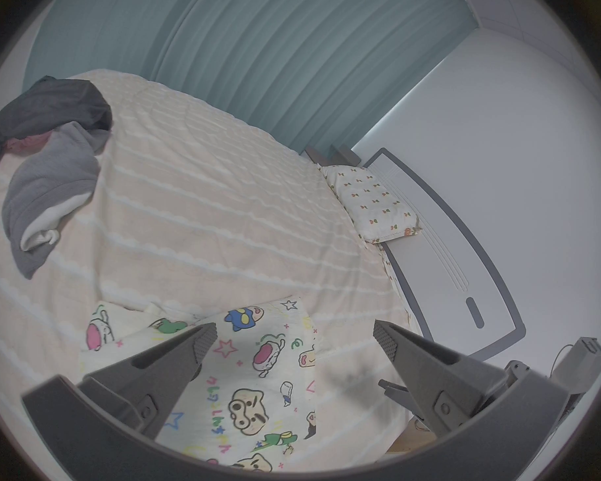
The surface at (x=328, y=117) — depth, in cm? 126.1 cm
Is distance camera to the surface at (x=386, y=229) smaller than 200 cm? yes
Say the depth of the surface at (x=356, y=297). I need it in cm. 47.3 cm
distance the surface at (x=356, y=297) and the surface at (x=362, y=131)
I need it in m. 1.545 m
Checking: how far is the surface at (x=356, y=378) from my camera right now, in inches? 11.6 in
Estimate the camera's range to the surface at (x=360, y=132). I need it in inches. 54.9 in
